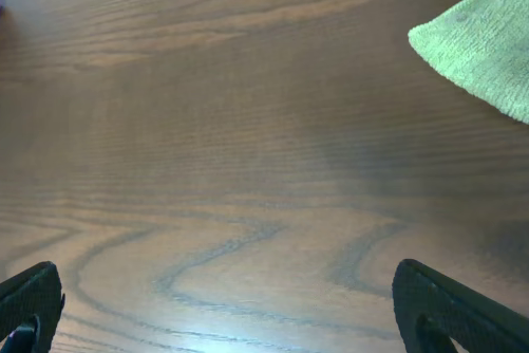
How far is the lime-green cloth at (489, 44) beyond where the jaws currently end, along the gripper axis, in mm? ~163 mm
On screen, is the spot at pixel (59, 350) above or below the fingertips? below
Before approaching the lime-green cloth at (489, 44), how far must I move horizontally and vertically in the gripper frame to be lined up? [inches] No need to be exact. 7 in to the right, 2 in up
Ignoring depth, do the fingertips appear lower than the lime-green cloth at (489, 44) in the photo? yes
